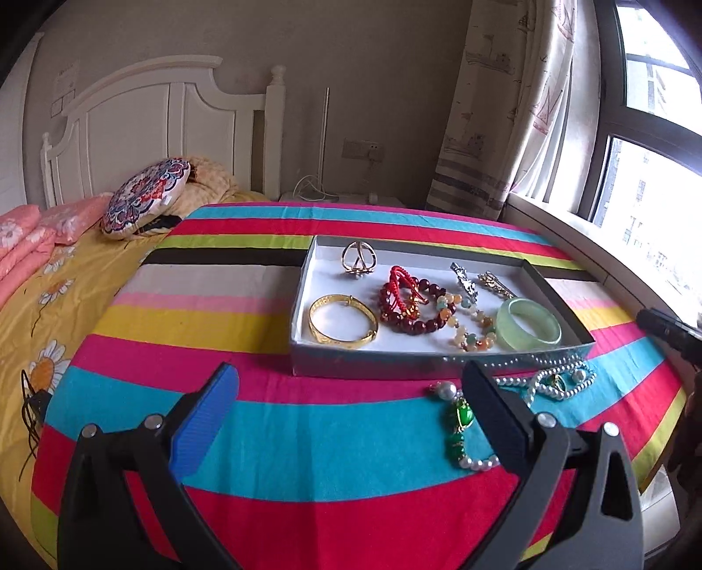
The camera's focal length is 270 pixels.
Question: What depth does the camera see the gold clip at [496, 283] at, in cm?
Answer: 30.1 centimeters

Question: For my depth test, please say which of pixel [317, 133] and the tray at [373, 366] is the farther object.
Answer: pixel [317, 133]

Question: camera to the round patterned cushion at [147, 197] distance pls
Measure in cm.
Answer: 59.7 centimeters

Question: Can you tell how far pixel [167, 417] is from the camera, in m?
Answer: 0.065 meters

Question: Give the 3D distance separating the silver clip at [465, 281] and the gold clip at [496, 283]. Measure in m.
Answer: 0.051 meters

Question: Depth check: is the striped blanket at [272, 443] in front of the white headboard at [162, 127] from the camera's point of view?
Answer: yes

